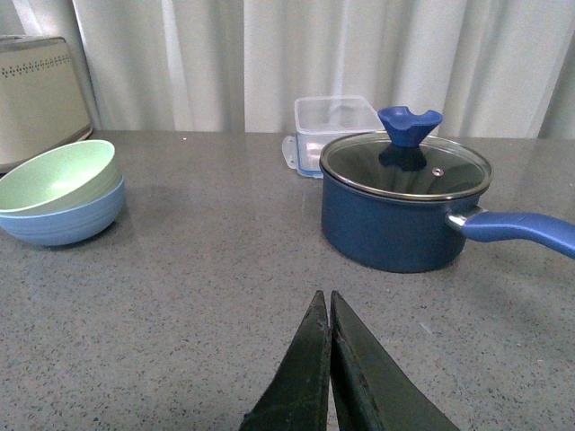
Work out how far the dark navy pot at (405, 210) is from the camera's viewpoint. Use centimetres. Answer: 30.5
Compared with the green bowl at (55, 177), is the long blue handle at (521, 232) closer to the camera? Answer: Yes.
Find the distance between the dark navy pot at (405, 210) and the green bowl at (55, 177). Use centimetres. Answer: 40.0
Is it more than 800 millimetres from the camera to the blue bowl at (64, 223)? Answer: No.
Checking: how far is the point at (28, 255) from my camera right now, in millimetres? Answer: 376
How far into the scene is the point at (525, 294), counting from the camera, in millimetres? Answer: 324
